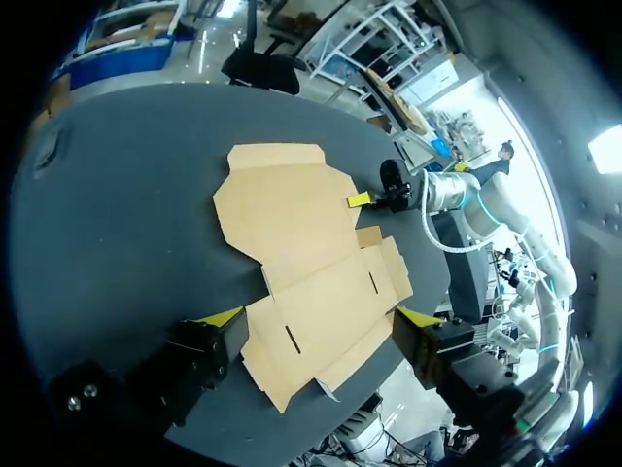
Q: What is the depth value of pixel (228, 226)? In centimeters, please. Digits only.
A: 25.0
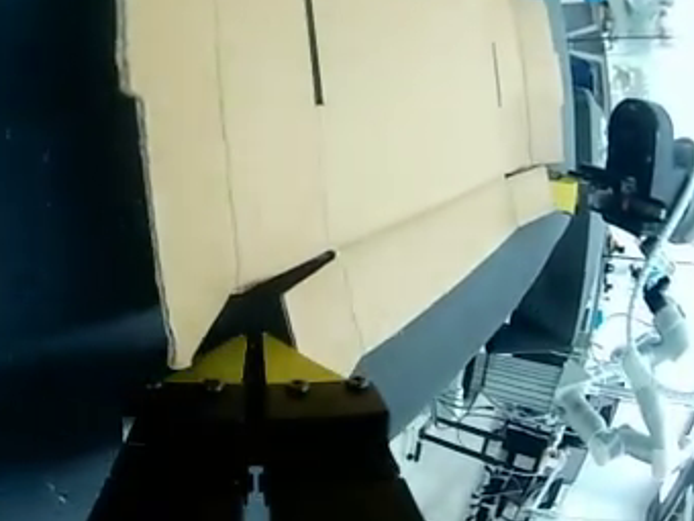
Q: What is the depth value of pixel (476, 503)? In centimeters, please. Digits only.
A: 405.7
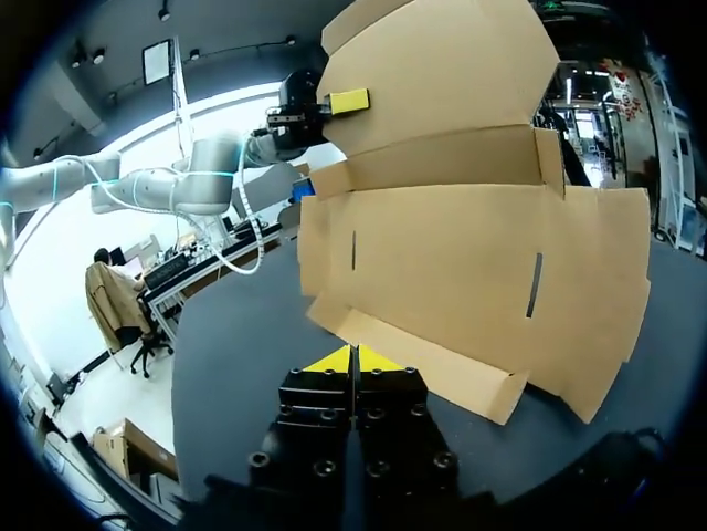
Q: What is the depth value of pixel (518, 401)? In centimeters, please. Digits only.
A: 11.9
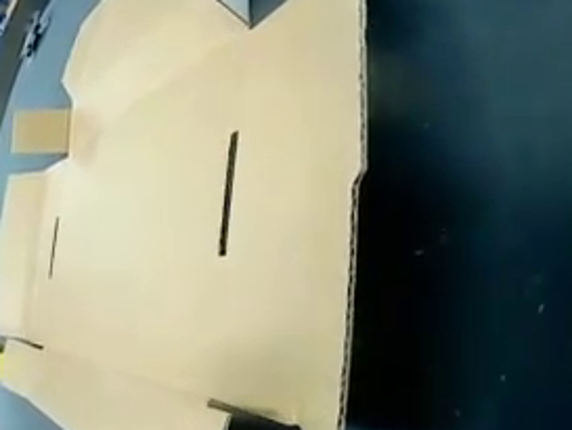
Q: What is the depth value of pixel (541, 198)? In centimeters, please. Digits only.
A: 7.9
